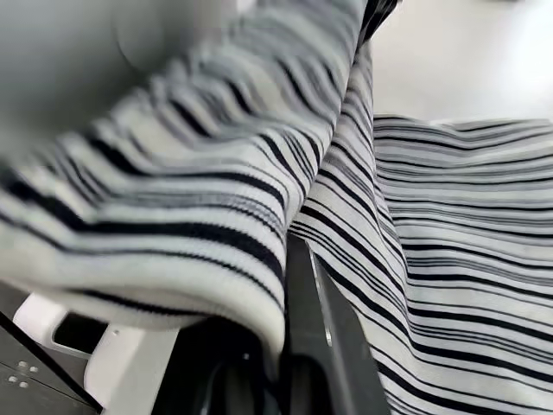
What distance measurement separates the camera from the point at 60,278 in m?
0.06

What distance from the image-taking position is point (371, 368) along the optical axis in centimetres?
5.4

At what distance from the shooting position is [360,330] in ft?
0.19

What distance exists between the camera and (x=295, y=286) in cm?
6.3

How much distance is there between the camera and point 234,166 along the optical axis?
2.67 inches

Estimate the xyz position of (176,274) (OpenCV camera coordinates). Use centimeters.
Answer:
(-2.2, 1.1, 5.8)

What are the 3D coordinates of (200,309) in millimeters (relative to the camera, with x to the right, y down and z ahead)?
(-17, 19, 58)

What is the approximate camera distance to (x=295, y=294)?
0.06 m

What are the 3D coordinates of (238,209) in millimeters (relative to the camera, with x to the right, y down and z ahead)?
(-8, -3, 60)

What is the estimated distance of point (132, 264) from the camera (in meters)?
0.06

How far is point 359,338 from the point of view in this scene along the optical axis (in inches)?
2.26

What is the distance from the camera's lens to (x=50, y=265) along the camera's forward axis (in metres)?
0.06
